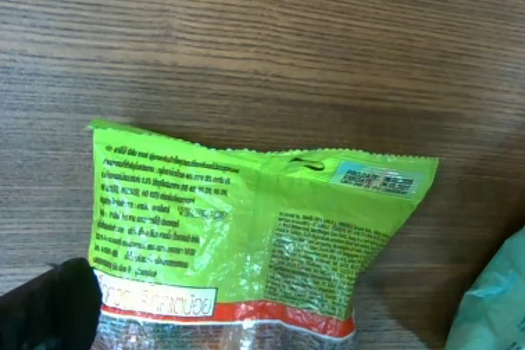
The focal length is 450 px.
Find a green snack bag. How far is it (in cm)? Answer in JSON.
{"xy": [239, 234], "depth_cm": 17.9}
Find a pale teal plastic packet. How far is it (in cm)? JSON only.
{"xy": [502, 335], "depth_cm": 21.4}
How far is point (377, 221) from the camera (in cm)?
20.1
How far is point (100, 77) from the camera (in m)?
0.19
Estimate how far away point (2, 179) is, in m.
0.18
